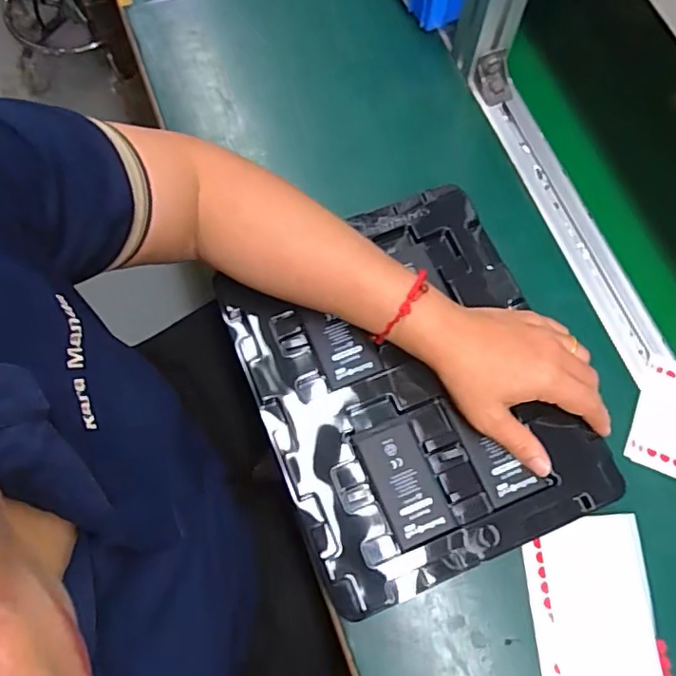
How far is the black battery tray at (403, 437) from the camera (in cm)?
44.2
